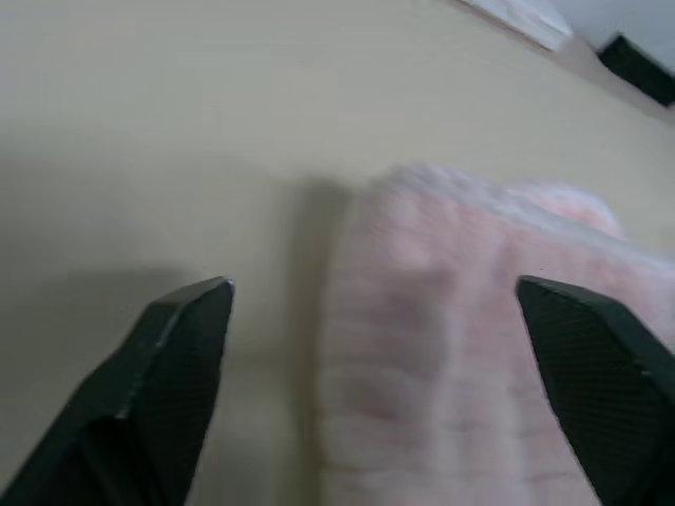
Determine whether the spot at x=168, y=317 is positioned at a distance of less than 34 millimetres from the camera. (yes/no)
No
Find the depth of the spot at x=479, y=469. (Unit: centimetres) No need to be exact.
11 centimetres from the camera.
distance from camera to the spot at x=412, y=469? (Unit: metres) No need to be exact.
0.11 metres.
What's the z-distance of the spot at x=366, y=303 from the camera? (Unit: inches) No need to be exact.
Roughly 5 inches.
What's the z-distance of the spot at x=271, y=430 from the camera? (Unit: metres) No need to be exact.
About 0.10 metres.
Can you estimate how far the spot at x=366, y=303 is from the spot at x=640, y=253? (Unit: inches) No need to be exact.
It comes to 5 inches.
